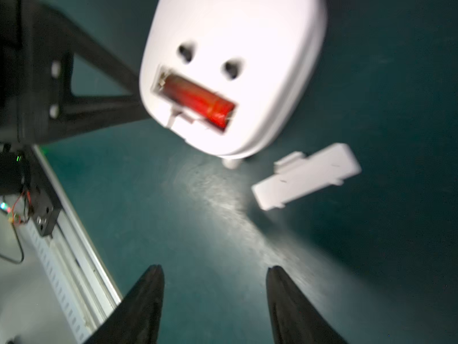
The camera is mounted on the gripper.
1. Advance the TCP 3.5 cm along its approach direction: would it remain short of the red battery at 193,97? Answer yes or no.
yes
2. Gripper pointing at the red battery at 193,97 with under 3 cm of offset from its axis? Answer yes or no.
no
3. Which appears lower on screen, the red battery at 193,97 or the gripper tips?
the gripper tips
